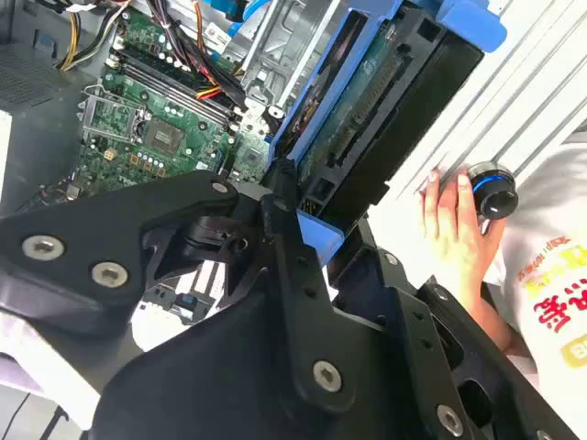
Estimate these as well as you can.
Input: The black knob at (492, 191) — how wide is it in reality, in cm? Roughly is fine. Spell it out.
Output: Five centimetres
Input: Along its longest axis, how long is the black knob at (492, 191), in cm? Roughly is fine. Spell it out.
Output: Eight centimetres
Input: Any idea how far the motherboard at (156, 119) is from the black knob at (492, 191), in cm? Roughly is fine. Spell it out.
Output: Forty-three centimetres
